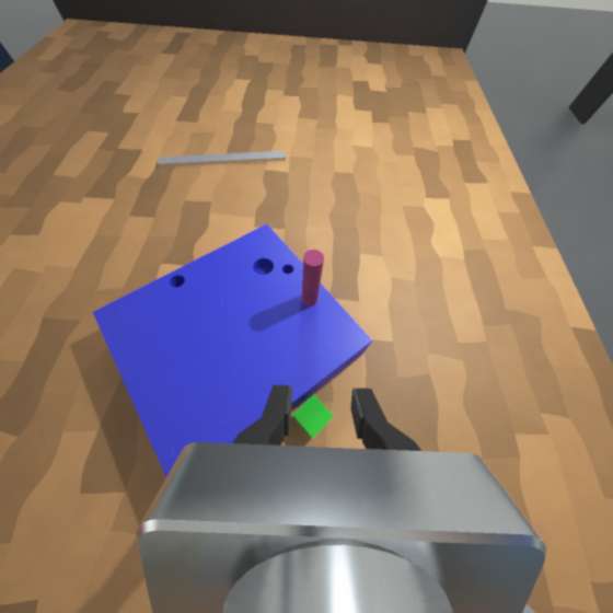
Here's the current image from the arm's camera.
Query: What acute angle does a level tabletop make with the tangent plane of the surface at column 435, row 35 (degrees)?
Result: 90
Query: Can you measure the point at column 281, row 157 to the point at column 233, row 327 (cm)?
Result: 33.2
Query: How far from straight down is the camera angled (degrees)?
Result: 28
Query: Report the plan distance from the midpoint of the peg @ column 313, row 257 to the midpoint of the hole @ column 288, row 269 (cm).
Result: 4.4
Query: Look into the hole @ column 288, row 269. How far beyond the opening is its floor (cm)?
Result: 1.2
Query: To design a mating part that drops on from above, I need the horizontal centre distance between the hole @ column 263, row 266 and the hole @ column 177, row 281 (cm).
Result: 9.1
